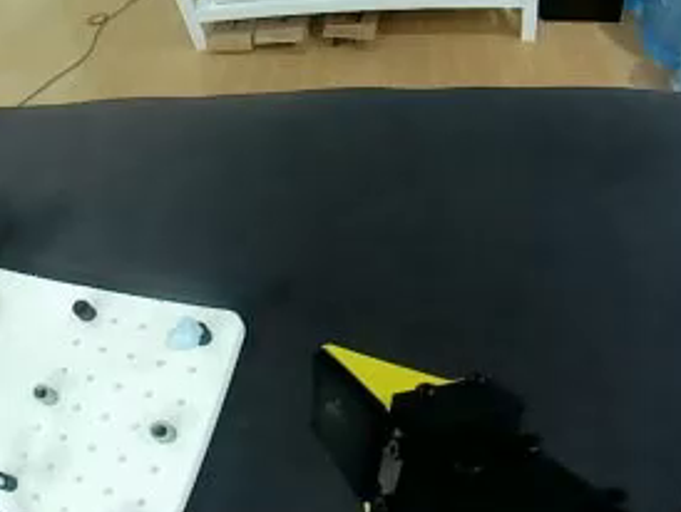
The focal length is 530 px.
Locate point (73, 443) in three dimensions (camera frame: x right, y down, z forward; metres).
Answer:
(-0.140, 0.112, 0.257)

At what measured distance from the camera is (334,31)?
157.1 cm

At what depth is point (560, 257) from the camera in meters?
0.304

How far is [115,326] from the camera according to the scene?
297 mm

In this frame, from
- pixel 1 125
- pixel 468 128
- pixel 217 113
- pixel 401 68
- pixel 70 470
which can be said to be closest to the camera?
pixel 70 470

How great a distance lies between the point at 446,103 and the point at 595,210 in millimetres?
138

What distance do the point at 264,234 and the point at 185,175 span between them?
0.281 feet

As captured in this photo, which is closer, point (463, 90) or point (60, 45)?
point (463, 90)

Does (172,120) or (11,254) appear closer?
(11,254)

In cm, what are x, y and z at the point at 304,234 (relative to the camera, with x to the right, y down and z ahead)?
(-2.3, -1.3, 33.2)

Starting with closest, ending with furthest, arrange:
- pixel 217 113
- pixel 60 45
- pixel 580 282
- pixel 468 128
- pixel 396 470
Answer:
pixel 396 470 → pixel 580 282 → pixel 468 128 → pixel 217 113 → pixel 60 45

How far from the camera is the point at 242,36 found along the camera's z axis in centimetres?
163.1

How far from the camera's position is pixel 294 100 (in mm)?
398

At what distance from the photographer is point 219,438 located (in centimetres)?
26.5

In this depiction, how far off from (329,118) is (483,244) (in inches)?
5.97

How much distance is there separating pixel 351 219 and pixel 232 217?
80 millimetres

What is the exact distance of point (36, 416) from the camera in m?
0.266

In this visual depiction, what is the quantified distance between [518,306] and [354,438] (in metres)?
0.221

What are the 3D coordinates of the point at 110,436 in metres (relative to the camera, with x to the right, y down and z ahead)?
(-0.118, 0.104, 0.260)

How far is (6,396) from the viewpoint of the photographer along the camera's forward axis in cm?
27.2

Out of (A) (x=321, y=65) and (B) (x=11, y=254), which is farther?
(A) (x=321, y=65)

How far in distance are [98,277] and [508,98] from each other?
12.75 inches

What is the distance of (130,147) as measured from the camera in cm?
38.9
